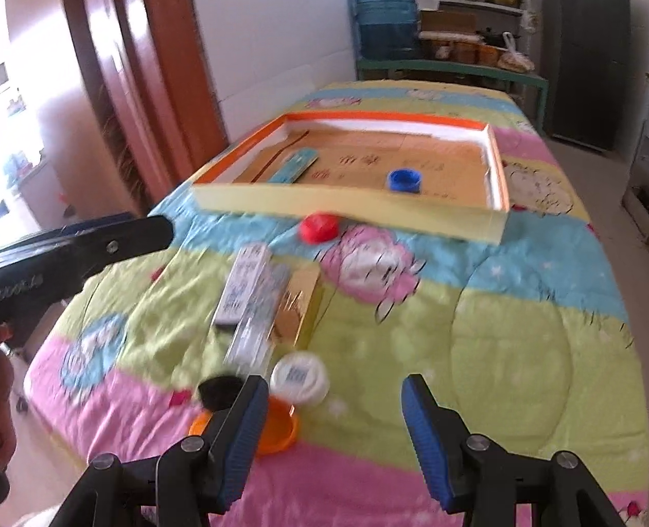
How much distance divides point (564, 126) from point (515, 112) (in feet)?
6.007

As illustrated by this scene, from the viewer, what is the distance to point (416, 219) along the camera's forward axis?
0.789 feet

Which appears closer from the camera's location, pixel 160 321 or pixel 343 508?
pixel 343 508

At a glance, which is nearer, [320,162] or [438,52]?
[320,162]

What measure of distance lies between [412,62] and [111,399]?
4.579 ft

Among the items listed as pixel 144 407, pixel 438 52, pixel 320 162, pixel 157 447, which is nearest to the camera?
pixel 157 447

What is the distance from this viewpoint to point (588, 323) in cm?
15.9

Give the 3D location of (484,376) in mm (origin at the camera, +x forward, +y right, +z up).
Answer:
(151, 89, -61)

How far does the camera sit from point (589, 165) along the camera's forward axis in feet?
4.706

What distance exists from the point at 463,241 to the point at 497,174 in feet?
0.308

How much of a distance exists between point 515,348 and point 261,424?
0.150 m

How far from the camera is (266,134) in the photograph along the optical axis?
41.8cm

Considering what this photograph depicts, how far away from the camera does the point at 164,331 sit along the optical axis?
0.211 metres

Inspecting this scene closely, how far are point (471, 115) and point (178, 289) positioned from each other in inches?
21.15

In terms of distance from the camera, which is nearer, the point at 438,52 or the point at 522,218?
the point at 522,218

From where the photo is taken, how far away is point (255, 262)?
233 millimetres

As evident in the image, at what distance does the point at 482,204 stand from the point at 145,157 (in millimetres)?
492

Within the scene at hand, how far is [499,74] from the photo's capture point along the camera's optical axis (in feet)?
3.182

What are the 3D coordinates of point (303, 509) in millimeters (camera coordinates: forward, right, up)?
(114, -11, -113)

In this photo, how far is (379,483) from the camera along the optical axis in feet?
0.392

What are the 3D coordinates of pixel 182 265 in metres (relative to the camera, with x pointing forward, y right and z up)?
(0.261, -0.126, 0.001)

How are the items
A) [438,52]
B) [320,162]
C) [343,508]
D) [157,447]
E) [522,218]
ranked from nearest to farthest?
[343,508] → [157,447] → [522,218] → [320,162] → [438,52]

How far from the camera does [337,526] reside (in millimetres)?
106
